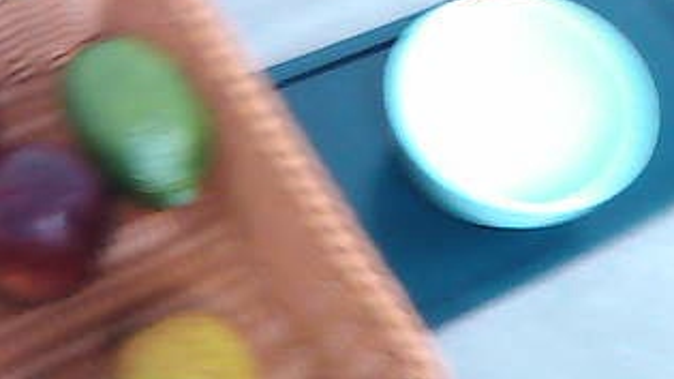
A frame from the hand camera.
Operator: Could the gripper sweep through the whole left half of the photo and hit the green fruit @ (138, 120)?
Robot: Yes.
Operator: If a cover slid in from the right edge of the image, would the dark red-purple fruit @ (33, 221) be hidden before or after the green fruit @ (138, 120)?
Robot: After.
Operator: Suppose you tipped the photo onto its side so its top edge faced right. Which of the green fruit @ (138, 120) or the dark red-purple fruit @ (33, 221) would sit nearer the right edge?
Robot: The green fruit.
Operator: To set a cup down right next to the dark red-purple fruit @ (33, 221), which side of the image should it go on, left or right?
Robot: Left.
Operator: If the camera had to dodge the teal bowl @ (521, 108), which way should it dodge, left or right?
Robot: Left.
